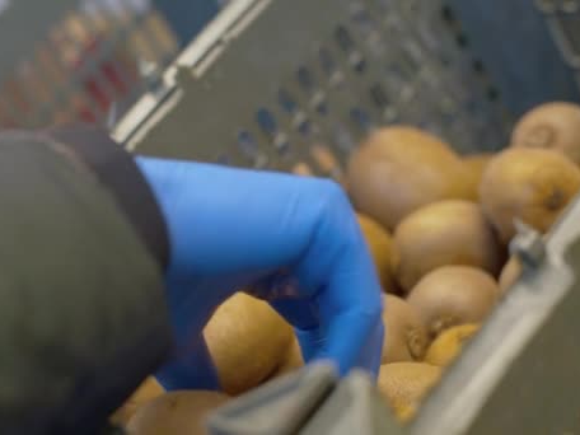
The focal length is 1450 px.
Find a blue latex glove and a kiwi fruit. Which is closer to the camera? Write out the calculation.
Blue latex glove: at (266, 262), depth ≈ 60.3 cm
Kiwi fruit: at (402, 173), depth ≈ 86.4 cm
Compare the depths: 60.3 < 86.4
Answer: blue latex glove
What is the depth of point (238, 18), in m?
0.834
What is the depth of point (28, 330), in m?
0.512
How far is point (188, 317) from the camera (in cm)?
60.4
